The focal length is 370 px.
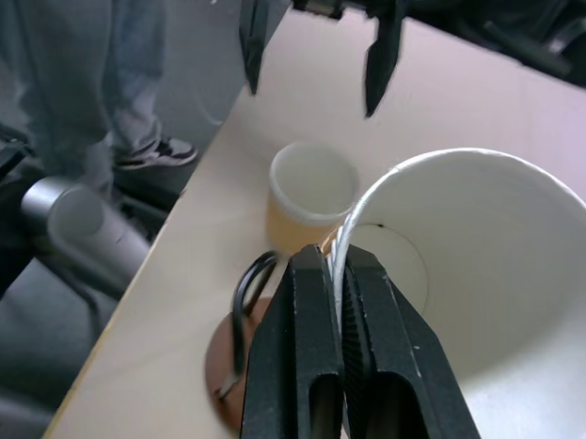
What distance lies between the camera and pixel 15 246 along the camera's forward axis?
385 millimetres

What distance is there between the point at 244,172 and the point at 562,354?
0.314m

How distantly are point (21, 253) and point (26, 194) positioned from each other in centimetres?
6.4

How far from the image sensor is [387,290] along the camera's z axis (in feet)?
0.230

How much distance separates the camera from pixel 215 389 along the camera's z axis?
262 mm

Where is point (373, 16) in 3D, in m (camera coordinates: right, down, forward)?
(0.051, -0.129, 0.235)

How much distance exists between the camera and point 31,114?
82.2 cm

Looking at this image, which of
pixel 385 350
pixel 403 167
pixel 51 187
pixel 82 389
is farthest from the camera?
pixel 51 187

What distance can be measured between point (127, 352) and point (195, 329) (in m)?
0.050

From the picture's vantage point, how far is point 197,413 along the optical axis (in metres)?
0.258

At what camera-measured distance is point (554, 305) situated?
0.109 metres

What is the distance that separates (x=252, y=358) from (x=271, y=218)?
0.827 ft

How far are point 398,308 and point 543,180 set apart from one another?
54 millimetres

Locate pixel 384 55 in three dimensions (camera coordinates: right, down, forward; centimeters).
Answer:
(5.6, -10.0, 22.7)

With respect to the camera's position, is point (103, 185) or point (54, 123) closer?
point (54, 123)

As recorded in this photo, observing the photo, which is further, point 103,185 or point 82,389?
point 103,185

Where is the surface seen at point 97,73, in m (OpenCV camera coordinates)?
(-0.425, -0.317, 0.795)

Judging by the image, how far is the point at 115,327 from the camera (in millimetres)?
274

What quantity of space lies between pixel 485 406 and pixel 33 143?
3.549 ft

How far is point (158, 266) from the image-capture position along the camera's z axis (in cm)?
30.6

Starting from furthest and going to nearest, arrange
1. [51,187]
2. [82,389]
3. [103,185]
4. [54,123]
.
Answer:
[103,185] > [54,123] > [51,187] > [82,389]

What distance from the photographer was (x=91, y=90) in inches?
32.00
